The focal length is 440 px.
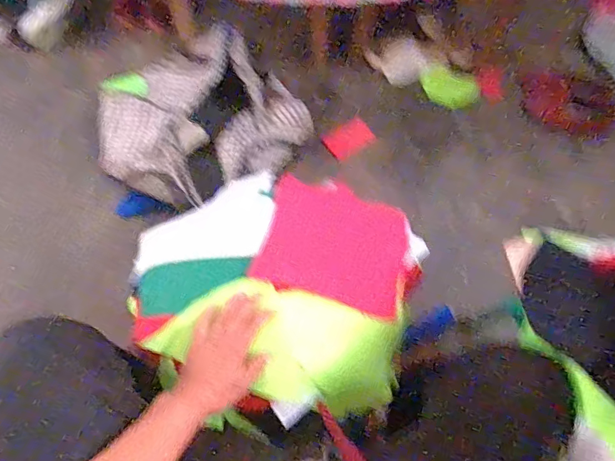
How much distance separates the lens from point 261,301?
0.58 m

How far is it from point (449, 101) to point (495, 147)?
0.618 ft

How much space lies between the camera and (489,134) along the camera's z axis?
1.25 meters

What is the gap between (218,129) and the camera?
105.2cm

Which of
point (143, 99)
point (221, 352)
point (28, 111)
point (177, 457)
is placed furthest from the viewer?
point (28, 111)

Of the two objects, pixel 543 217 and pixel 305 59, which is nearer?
pixel 543 217

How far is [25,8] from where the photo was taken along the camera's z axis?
123.1 cm

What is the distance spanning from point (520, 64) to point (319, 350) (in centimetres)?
104.9

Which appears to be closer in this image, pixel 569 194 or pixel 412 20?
pixel 569 194

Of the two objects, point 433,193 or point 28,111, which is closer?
point 433,193

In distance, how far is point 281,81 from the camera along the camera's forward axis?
1.16 meters

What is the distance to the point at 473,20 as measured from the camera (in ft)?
4.02

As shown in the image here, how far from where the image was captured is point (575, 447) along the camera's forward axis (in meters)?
0.45

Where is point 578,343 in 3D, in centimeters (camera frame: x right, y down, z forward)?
(29.6, 12.4, 48.7)

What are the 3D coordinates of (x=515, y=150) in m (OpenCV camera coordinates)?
(0.556, -0.214, 1.189)

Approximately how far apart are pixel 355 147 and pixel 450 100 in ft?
1.06

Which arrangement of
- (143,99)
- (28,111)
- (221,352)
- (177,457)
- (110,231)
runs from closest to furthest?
(177,457)
(221,352)
(110,231)
(143,99)
(28,111)

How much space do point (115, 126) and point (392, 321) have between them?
0.83 metres

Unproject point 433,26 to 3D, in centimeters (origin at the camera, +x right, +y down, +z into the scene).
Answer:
(35.8, -57.9, 126.0)

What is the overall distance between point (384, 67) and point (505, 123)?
375 mm

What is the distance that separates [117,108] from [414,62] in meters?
0.82

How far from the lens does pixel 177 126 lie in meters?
1.08

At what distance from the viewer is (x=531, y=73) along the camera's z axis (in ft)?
3.98
